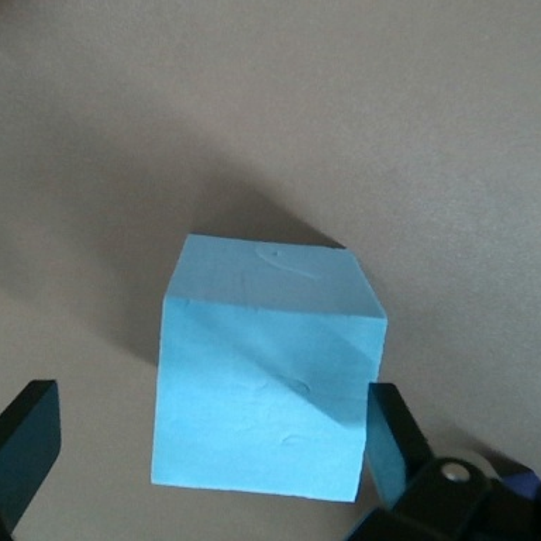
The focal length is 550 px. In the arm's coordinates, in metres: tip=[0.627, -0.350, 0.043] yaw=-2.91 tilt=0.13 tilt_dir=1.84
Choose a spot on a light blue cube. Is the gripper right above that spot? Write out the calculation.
Light blue cube: pixel (262, 382)
Going straight down, the gripper lands at: (212, 415)
Error right in the image: about 0.015 m
Error up in the image: about 0.017 m
Image right, in the arm's axes = (cos(yaw), sin(yaw)) = (cos(-2.91), sin(-2.91)) = (-0.973, -0.230)
Image up, in the arm's axes = (-sin(yaw), cos(yaw)) = (0.230, -0.973)
Move = error right * image right + error up * image up = 0.015 * (-0.973, -0.230) + 0.017 * (0.230, -0.973) = (-0.011, -0.020) m
Goal = tip + move = (0.627, -0.350) + (-0.011, -0.020) = (0.616, -0.370) m
Length of the move = sqrt((-0.011)^2 + (-0.020)^2) = 0.023 m
Lined up (within 0.02 m)? 0.023 >= 0.02, so no
